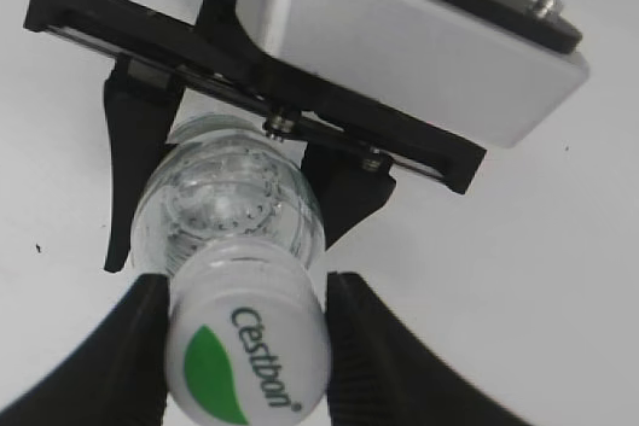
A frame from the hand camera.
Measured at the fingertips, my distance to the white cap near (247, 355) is 1.5 cm.
